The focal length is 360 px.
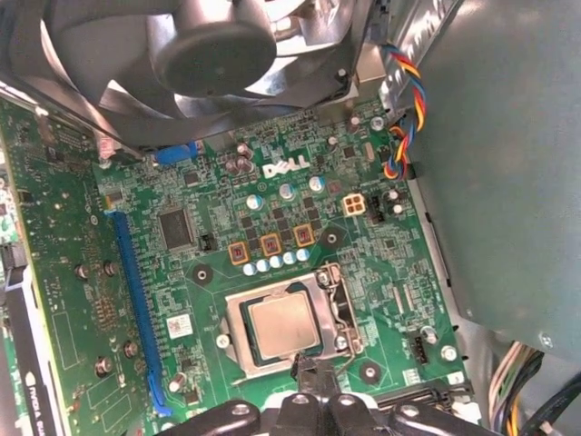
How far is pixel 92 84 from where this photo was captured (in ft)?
0.36

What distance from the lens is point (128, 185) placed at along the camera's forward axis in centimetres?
21.0

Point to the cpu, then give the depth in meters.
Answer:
(283, 325), 0.194 meters

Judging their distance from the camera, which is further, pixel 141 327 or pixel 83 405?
pixel 141 327

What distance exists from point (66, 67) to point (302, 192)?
12.9 centimetres

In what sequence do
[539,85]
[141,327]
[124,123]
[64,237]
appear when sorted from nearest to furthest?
[539,85] → [124,123] → [64,237] → [141,327]

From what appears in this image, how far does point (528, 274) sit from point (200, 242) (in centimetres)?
15.5

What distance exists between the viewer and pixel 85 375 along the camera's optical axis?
0.14 meters

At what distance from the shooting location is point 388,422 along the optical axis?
90 mm

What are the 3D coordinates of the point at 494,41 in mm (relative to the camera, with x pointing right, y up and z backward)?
(65, 58, -113)

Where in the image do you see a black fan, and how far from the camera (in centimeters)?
(210,54), 10.1 centimeters

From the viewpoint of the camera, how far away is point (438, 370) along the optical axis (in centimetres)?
19.5

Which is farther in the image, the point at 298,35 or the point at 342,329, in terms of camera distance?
the point at 342,329

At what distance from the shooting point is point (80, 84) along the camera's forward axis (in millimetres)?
108

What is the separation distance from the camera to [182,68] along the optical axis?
104mm

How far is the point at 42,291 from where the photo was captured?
0.437 feet

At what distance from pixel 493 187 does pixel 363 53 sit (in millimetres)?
94

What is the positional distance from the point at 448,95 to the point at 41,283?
0.18 m

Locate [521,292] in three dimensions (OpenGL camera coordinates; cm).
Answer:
(9.0, -2.7, -13.8)

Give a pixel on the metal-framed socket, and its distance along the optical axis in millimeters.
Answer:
(338, 304), 196 millimeters

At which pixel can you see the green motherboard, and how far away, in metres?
(219, 263), 0.204 metres
